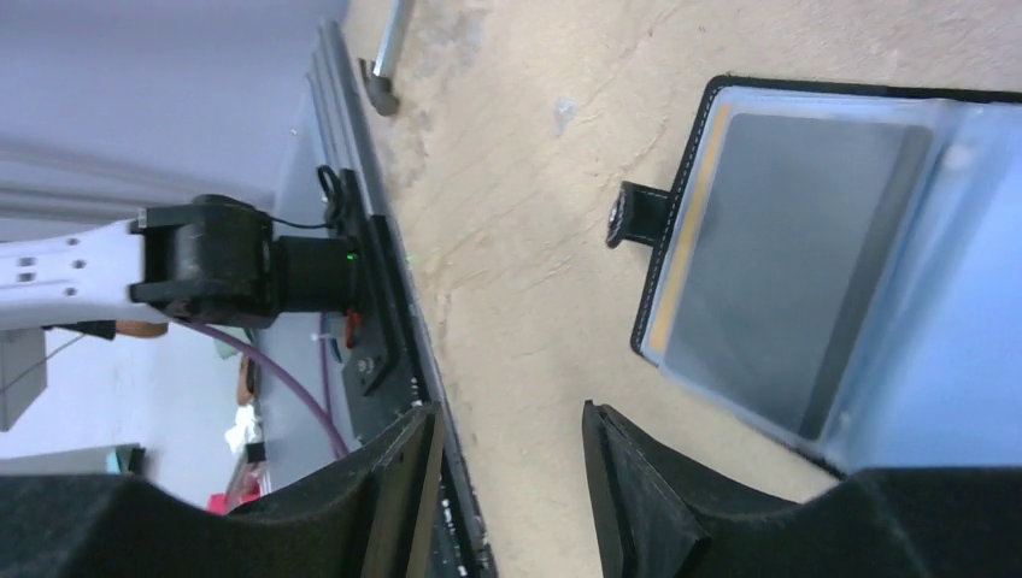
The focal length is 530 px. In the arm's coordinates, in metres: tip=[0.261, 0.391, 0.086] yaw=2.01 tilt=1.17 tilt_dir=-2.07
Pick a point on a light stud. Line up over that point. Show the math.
Light stud: at (617, 217)
Spot straight below the gripper: (679, 405)
Error right in the picture ≈ -0.006 m
Error up in the picture ≈ 0.068 m
Picture right, in the arm's axes = (cos(yaw), sin(yaw)) = (cos(2.01), sin(2.01)) = (-0.425, 0.905)
Picture up, in the arm's axes = (-sin(yaw), cos(yaw)) = (-0.905, -0.425)
Move = error right * picture right + error up * picture up = -0.006 * (-0.425, 0.905) + 0.068 * (-0.905, -0.425) = (-0.059, -0.034) m
Target = tip + move = (0.261, 0.391) + (-0.059, -0.034) = (0.202, 0.357) m
Length of the move = sqrt((-0.059)^2 + (-0.034)^2) = 0.068 m
Lined up before moving (within 0.02 m)? 0.068 >= 0.02, so no
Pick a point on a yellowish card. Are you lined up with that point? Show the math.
Yellowish card: at (695, 217)
Spot straight below the gripper: (679, 405)
Error right in the picture ≈ 0.021 m
Error up in the picture ≈ 0.064 m
Picture right, in the arm's axes = (cos(yaw), sin(yaw)) = (cos(2.01), sin(2.01)) = (-0.425, 0.905)
Picture up, in the arm's axes = (-sin(yaw), cos(yaw)) = (-0.905, -0.425)
Move = error right * picture right + error up * picture up = 0.021 * (-0.425, 0.905) + 0.064 * (-0.905, -0.425) = (-0.067, -0.008) m
Target = tip + move = (0.261, 0.391) + (-0.067, -0.008) = (0.194, 0.383) m
Length of the move = sqrt((-0.067)^2 + (-0.008)^2) = 0.067 m
Lined up (within 0.02 m)? 0.067 >= 0.02, so no
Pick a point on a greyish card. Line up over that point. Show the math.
Greyish card: at (790, 265)
Spot straight below the gripper: (679, 405)
Error right in the picture ≈ 0.050 m
Error up in the picture ≈ 0.044 m
Picture right, in the arm's axes = (cos(yaw), sin(yaw)) = (cos(2.01), sin(2.01)) = (-0.425, 0.905)
Picture up, in the arm's axes = (-sin(yaw), cos(yaw)) = (-0.905, -0.425)
Move = error right * picture right + error up * picture up = 0.050 * (-0.425, 0.905) + 0.044 * (-0.905, -0.425) = (-0.061, 0.027) m
Target = tip + move = (0.261, 0.391) + (-0.061, 0.027) = (0.200, 0.418) m
Length of the move = sqrt((-0.061)^2 + 0.027^2) = 0.067 m
Lined up before moving (within 0.02 m)? 0.067 >= 0.02, so no
